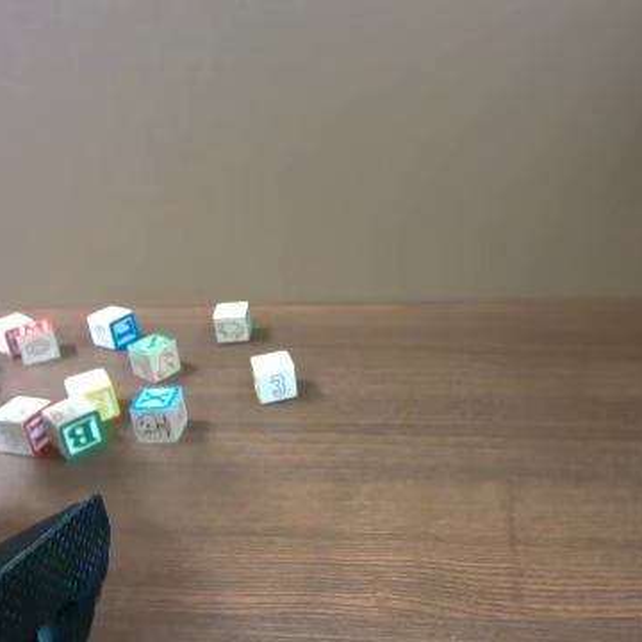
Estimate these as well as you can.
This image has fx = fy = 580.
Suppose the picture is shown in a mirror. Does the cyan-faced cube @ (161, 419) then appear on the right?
yes
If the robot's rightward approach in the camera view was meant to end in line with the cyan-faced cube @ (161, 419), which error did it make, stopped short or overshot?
overshot
